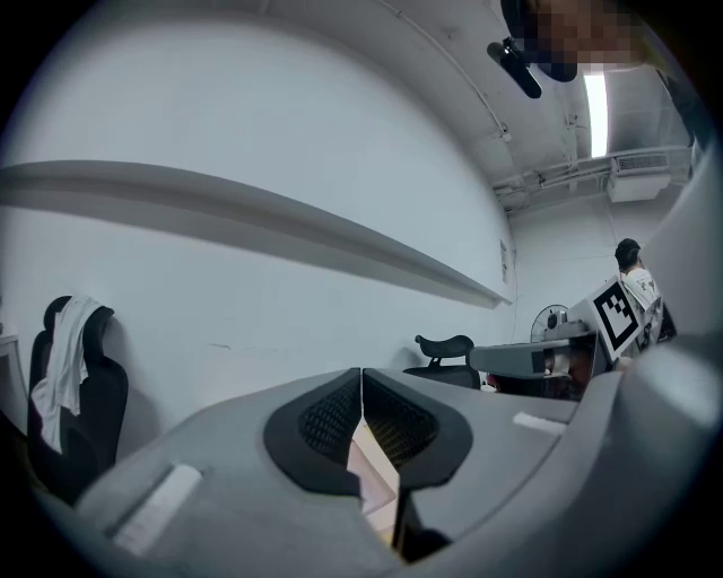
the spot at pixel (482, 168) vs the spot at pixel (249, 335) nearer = spot at pixel (249, 335)
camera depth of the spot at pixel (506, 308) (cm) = 244.0
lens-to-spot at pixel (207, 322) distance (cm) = 47.1
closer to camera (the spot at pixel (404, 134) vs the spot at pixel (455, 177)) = spot at pixel (404, 134)
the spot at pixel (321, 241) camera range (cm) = 73.4
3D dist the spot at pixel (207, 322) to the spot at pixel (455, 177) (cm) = 200.3
